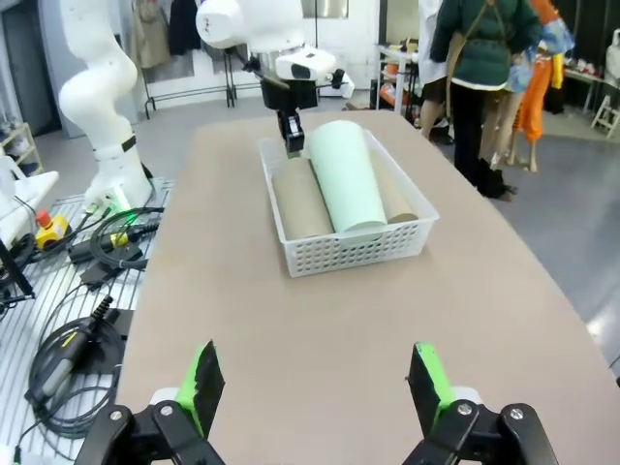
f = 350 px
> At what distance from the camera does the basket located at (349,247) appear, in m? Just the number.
0.443
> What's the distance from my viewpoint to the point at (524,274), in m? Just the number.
0.456
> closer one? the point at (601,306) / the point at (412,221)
point at (412,221)
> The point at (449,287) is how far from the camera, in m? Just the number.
0.446
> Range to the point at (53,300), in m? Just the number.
0.617
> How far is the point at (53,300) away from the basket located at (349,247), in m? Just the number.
0.642
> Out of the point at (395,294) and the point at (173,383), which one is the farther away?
point at (395,294)
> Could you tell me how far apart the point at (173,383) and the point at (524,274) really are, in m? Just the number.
0.490
